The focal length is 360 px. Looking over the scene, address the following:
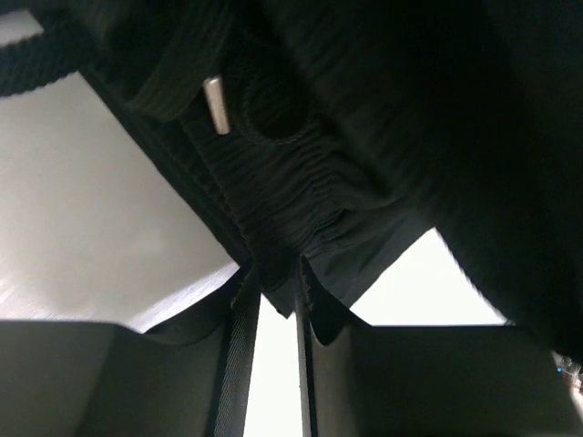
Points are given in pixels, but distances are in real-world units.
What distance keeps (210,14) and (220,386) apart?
0.086 metres

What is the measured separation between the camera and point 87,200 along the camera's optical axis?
11.2 centimetres

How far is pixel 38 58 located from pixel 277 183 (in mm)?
79

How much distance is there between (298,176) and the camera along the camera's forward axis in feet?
0.455

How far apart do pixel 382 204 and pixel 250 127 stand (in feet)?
0.251

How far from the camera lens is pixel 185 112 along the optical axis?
0.109m

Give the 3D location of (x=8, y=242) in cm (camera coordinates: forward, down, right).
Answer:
(10.2, 0.6, -8.2)

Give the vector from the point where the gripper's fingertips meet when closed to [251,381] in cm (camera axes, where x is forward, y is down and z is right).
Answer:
(3.6, 6.6, -1.5)

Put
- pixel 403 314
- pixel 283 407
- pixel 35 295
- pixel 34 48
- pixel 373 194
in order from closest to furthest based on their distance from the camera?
1. pixel 34 48
2. pixel 35 295
3. pixel 373 194
4. pixel 283 407
5. pixel 403 314

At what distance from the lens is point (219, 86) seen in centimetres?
10.1

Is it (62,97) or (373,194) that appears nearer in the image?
(62,97)

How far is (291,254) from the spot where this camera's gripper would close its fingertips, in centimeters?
0.8

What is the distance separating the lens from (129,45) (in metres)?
0.089

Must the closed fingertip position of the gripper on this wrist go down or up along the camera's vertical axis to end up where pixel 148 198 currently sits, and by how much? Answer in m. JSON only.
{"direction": "up", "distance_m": 0.025}

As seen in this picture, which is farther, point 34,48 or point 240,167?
point 240,167

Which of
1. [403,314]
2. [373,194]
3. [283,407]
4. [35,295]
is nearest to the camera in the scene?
[35,295]

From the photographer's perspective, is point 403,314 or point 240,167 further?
point 403,314

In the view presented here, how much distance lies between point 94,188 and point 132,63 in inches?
1.67

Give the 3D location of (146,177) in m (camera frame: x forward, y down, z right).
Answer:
(0.121, -0.015, -0.049)

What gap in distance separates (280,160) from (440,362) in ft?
0.351

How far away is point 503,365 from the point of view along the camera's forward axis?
3.2cm

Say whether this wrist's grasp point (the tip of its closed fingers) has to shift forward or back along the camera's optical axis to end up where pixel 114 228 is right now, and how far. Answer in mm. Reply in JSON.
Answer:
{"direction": "back", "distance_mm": 30}

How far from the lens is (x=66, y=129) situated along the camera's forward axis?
0.337ft

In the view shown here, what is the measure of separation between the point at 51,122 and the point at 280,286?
4.13 inches

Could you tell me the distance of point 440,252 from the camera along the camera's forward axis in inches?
10.77

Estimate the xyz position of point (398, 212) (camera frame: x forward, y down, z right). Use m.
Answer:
(0.185, -0.005, 0.055)

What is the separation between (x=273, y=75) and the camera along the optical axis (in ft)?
0.370
